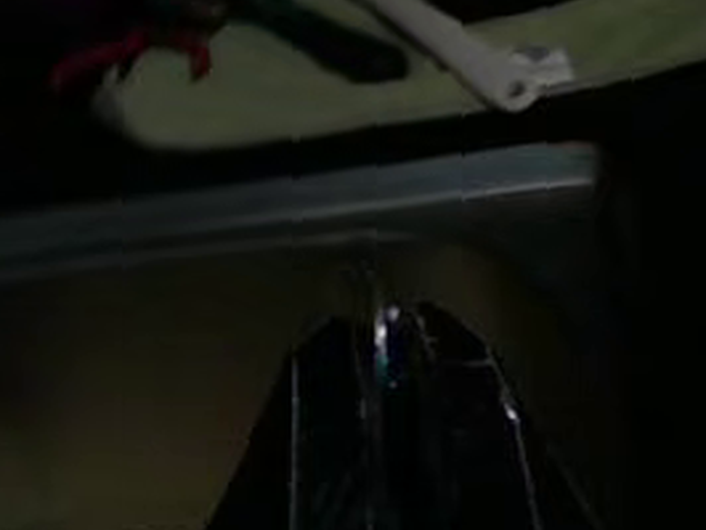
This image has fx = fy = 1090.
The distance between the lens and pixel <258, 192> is 444 mm.
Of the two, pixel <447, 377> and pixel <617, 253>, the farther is pixel <617, 253>.
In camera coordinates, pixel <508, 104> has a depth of 413 mm.
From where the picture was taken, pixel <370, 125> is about 429 mm away.
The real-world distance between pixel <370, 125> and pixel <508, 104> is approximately 55 mm.
